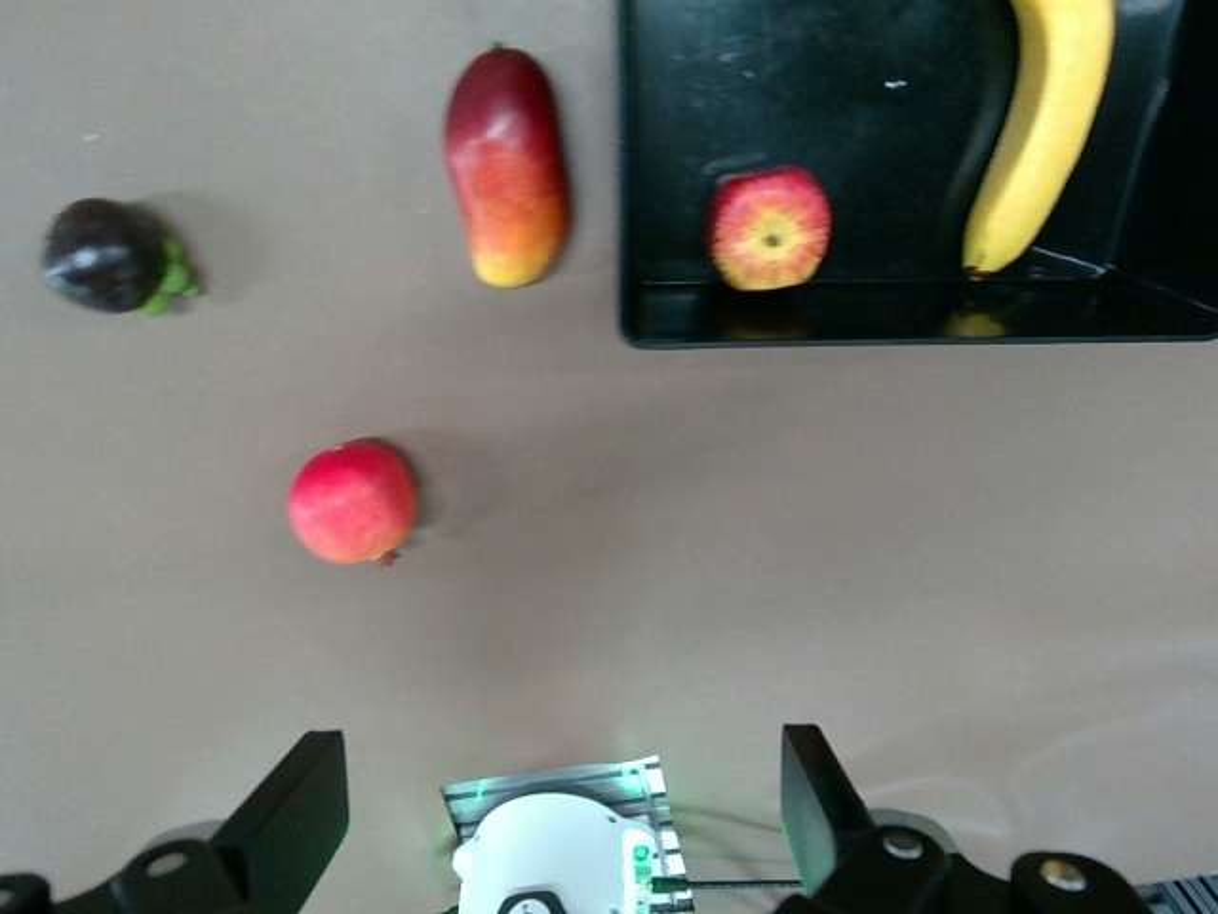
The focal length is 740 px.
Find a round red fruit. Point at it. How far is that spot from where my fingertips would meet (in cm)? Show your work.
Where the fingertips would meet: at (568, 744), depth ≈ 16.4 cm
Round red fruit: at (353, 501), depth ≈ 45.6 cm
Forward = object depth − fingertip depth = 45.6 − 16.4 = 29.2 cm
Right of the fingertips ≈ -15.2 cm
Down from the fingertips ≈ -4.0 cm
Total distance = √(forward² + right² + down²) = √(29.2² + (-15.2)² + (-4.0)²) = 33.2 cm
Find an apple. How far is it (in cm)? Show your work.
Position in the image: (769, 225)
Edges: (710, 230), (830, 230)
Size in pixels = 830 − 710 = 120 px
Actual size ≈ 6.3 cm
Depth = focal length × actual size ÷ size in pixels = 740 × 6.3 ÷ 120 = 38.9 cm
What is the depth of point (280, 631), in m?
0.578
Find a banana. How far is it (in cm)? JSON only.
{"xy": [1049, 113], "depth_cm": 38.4}
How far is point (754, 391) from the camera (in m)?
0.495
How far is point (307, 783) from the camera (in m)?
0.131
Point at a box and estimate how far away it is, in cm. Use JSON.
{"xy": [914, 320], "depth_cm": 40.2}
